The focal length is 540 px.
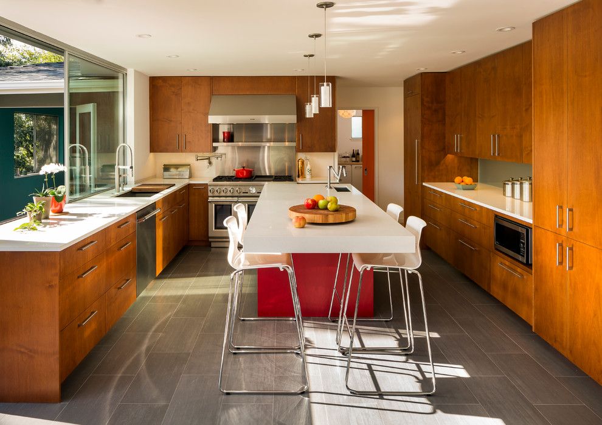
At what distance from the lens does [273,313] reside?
4508 mm

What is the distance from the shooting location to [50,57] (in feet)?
16.1

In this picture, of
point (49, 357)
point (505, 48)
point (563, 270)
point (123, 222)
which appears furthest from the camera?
point (505, 48)

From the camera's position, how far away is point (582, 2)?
3348 millimetres

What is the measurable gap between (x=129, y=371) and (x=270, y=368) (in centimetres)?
90

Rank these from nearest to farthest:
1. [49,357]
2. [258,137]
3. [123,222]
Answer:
[49,357], [123,222], [258,137]

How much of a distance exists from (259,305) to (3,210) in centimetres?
209

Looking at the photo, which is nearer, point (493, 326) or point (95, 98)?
point (493, 326)

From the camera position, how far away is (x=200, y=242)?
24.8ft

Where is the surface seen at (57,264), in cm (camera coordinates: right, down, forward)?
(-134, 29, 297)

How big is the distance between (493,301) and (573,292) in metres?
1.57

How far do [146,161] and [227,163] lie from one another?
3.81 ft

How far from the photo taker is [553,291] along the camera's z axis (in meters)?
3.72

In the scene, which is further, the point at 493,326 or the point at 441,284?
the point at 441,284

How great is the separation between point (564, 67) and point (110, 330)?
376cm

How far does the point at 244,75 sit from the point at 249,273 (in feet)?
9.64

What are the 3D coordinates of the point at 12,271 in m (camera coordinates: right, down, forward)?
(-1.58, 0.32, 2.96)

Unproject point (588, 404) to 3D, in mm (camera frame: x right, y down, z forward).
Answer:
(1592, 1063, 2986)

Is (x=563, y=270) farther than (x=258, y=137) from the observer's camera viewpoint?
No

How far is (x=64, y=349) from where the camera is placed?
3088 millimetres

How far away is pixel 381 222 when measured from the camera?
11.7 feet

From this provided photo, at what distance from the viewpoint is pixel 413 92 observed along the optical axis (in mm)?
7473

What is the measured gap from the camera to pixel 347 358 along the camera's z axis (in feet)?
12.0
